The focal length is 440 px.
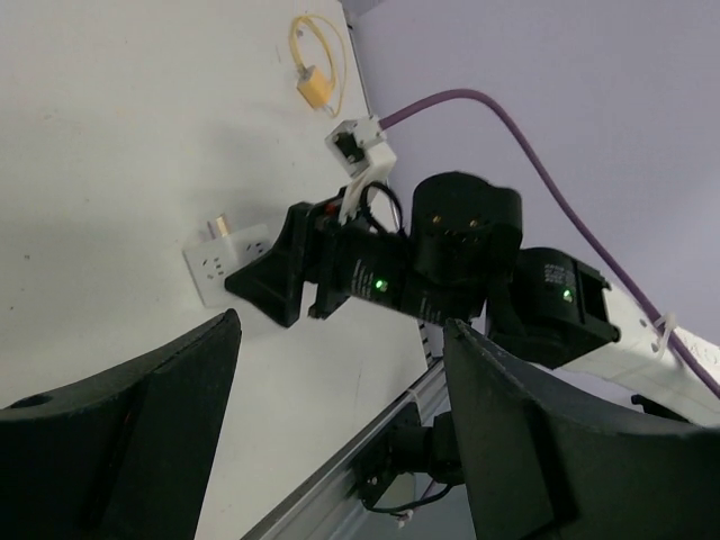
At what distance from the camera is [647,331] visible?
328mm

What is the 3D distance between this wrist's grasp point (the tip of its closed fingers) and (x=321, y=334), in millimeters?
424

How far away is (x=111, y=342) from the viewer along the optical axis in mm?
339

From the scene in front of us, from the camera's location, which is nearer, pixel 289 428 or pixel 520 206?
pixel 520 206

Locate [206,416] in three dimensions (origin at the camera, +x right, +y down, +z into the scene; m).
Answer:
(-0.041, 0.039, 0.119)

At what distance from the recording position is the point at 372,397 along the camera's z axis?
0.65m

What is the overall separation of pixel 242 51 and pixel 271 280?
0.34 metres

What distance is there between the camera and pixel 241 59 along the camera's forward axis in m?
0.54

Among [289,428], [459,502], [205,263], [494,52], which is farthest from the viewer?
[459,502]

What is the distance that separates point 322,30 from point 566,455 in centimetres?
79.5

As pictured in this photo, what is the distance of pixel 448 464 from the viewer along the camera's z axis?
0.56 meters

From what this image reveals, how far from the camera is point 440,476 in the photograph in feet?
1.87

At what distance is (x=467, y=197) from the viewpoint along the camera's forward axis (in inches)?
10.76

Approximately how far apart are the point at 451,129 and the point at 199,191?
53.9cm

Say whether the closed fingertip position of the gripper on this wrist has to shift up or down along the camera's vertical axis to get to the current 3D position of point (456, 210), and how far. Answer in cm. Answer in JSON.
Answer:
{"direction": "up", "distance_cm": 5.5}

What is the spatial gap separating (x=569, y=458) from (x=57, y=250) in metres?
0.36

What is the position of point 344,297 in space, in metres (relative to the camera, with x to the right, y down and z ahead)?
(-0.011, 0.021, 0.375)

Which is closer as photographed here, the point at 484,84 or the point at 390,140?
the point at 484,84

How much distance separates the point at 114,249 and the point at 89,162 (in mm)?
72

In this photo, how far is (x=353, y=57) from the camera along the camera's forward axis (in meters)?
0.81

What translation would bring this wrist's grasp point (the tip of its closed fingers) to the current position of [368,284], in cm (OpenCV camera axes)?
(1.4, -0.9, 19.3)

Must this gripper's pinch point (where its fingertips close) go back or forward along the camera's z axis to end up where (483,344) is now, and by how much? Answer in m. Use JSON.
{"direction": "back", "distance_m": 0.034}

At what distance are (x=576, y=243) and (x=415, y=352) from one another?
0.34 m

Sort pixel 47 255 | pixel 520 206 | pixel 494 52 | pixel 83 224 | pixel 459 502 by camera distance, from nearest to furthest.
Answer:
1. pixel 520 206
2. pixel 47 255
3. pixel 83 224
4. pixel 494 52
5. pixel 459 502

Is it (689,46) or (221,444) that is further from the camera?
(689,46)

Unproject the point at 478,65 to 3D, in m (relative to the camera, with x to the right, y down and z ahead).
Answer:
(0.215, -0.370, 0.782)

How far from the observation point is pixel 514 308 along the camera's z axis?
0.31 meters
